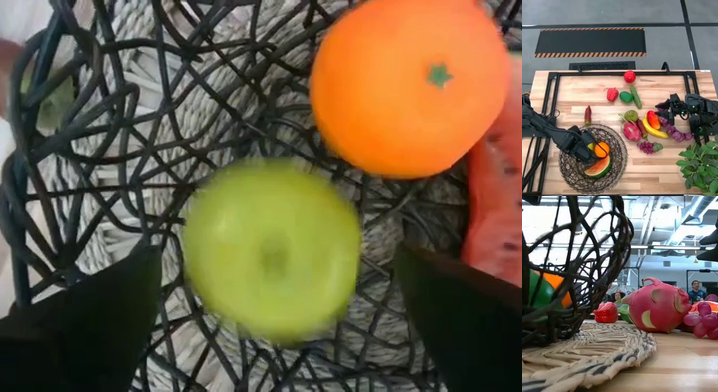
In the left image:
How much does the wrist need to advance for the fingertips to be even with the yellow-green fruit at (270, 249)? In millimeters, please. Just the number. 24
